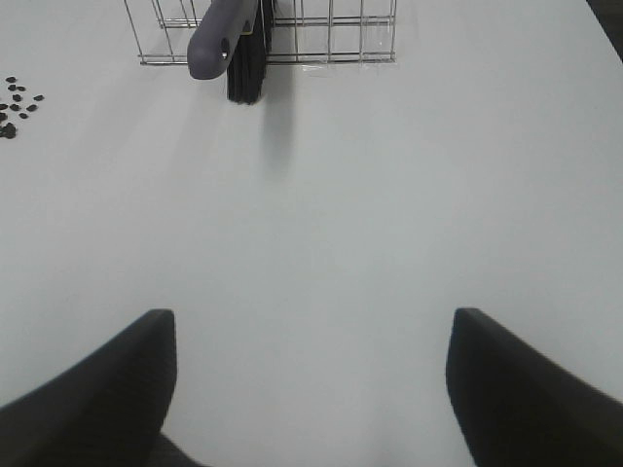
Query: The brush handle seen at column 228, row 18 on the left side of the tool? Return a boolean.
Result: True
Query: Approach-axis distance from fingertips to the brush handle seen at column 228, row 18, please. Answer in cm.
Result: 31.6
